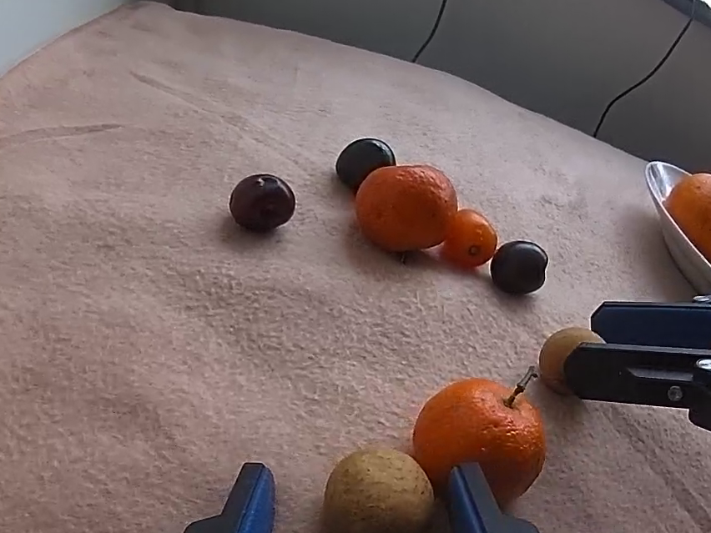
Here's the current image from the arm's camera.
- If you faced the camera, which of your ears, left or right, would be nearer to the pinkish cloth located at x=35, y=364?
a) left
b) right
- b
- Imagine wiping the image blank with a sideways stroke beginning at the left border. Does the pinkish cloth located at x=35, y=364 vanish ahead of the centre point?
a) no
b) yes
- b
